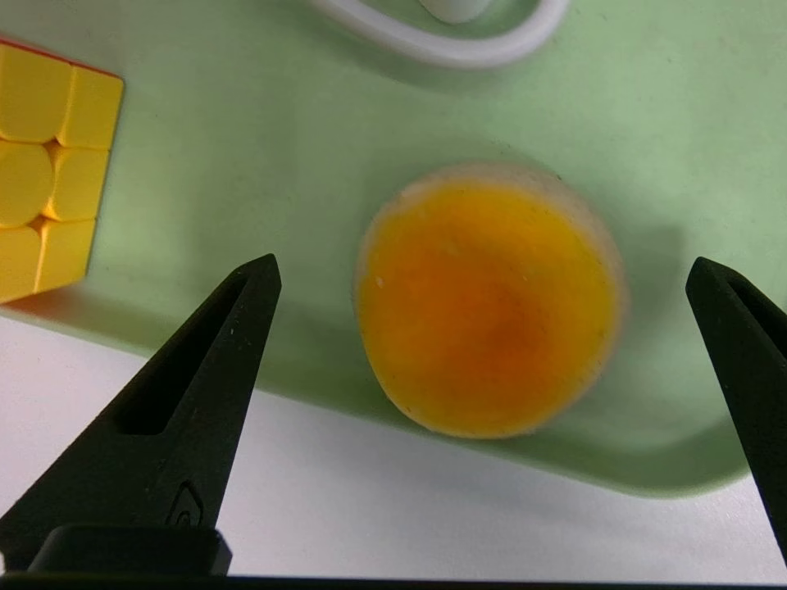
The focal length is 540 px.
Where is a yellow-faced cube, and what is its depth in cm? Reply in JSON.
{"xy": [5, 165], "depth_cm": 10.6}
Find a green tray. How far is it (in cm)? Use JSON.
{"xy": [726, 106], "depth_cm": 12.9}
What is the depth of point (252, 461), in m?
0.16
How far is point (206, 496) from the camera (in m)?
0.09
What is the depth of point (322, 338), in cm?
14.8
